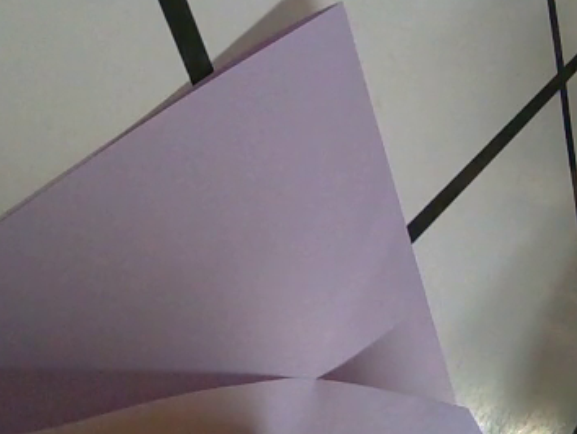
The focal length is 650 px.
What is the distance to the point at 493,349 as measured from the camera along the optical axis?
14.4 cm

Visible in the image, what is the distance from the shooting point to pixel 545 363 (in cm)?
16.6

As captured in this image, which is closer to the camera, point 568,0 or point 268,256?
point 268,256

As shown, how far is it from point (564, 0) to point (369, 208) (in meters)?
0.086

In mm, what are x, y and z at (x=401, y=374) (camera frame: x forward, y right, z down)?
(116, 20, 28)

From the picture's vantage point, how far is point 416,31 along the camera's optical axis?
113 mm

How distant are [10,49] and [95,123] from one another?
1.1cm

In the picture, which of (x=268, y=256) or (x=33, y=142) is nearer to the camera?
(x=33, y=142)

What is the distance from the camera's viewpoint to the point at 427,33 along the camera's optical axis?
0.115 m

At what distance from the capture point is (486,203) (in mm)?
136

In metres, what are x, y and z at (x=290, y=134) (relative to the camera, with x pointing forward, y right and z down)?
(0.093, 0.000, -0.012)

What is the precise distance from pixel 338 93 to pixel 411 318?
0.044 metres

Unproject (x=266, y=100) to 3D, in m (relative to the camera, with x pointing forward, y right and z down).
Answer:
(0.089, -0.003, -0.016)

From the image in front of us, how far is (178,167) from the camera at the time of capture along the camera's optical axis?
79mm

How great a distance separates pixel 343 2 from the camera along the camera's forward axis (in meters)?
0.098

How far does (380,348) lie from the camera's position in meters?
0.110

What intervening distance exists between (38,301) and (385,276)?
61 mm

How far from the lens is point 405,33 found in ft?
0.362

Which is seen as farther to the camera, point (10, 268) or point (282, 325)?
point (282, 325)

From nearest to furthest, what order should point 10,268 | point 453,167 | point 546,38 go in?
point 10,268, point 453,167, point 546,38

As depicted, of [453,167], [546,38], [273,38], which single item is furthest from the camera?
[546,38]

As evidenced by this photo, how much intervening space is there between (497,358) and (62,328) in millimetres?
107

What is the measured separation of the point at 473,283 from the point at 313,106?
6.0 centimetres
